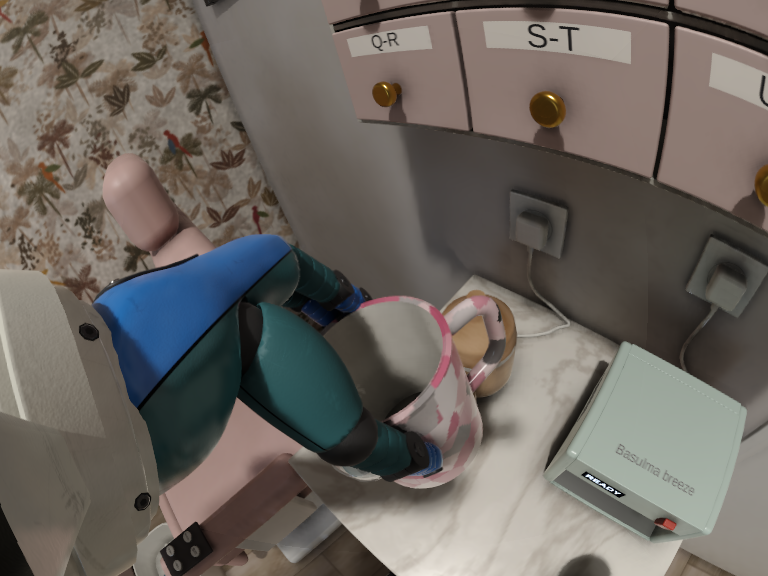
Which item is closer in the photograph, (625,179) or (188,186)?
(625,179)

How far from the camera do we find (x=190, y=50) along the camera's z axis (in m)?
0.678

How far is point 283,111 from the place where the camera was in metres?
0.695

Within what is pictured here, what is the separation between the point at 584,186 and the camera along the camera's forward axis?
332 mm

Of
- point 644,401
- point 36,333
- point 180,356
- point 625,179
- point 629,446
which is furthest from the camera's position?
point 625,179

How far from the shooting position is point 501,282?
0.563m

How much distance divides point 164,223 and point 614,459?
0.612m

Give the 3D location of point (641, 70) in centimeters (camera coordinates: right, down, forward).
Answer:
(13.2, -11.1, 11.0)

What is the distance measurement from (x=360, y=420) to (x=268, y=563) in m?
1.379

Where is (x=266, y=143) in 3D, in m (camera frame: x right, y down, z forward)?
(-0.342, -0.421, 0.879)

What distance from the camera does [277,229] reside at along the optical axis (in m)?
1.170

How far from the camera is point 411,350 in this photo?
204 mm

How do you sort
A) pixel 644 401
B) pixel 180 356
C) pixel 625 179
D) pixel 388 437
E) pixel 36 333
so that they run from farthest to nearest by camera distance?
pixel 625 179
pixel 644 401
pixel 388 437
pixel 180 356
pixel 36 333

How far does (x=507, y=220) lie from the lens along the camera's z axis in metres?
0.462

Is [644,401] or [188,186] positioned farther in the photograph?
[188,186]

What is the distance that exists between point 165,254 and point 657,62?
0.548 m

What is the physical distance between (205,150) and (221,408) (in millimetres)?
1042

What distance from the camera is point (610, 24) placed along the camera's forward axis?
0.105 m

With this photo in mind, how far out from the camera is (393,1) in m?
0.181

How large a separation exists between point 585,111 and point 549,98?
0.027 metres

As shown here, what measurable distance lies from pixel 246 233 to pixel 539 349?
3.226ft

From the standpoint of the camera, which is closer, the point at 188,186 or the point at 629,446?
the point at 629,446

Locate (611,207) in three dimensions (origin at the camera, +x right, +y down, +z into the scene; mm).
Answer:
(263, -93, 320)
